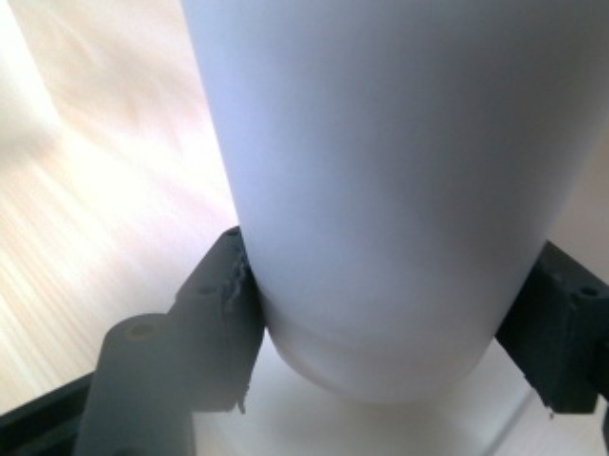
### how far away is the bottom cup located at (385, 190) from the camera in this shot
Somewhere near 1.9 in.

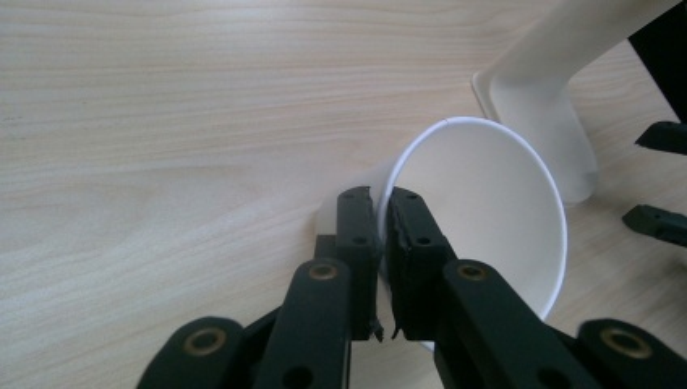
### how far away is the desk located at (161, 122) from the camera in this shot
Somewhere near 7.4 in.

